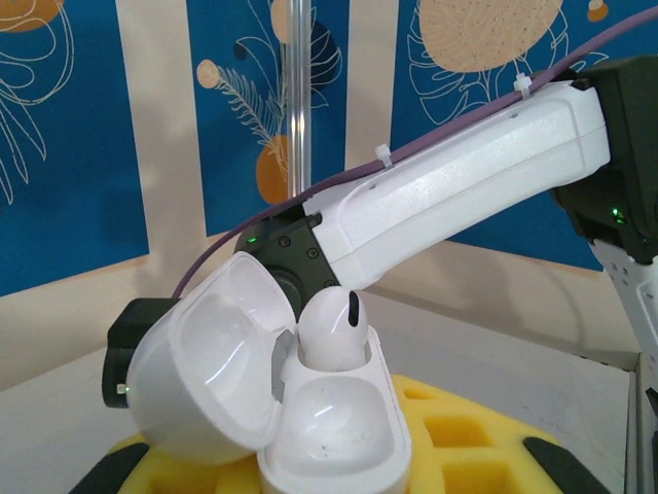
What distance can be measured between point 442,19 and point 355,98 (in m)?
0.227

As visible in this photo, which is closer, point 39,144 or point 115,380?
point 115,380

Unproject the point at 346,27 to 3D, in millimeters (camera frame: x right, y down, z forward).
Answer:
(36, -458, 841)

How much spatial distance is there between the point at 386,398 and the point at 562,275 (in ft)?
2.519

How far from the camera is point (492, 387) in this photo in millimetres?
581

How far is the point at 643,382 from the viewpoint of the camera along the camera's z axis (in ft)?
1.929

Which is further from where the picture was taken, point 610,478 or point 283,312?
point 610,478

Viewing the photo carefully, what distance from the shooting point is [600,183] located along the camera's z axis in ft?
0.849

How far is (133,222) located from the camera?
27.06 inches

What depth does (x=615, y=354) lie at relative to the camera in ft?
2.278

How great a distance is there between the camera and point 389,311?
2.631ft

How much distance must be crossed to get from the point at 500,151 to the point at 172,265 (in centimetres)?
67.4

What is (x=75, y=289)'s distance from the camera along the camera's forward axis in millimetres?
631

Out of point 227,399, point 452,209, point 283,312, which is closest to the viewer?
point 227,399

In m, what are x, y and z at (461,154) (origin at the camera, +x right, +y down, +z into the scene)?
(0.076, -0.053, 0.232)

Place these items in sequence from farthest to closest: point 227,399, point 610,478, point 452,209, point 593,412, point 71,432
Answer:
point 593,412, point 71,432, point 610,478, point 452,209, point 227,399

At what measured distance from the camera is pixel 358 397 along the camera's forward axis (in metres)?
0.063

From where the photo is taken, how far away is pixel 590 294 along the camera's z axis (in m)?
0.695

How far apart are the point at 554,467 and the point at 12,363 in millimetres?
729

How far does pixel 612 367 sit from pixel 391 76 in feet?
2.123

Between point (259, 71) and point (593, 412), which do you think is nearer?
point (593, 412)

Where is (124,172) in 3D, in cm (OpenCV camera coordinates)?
(-33.6, -12.1, 65.9)

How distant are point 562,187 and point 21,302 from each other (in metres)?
0.685
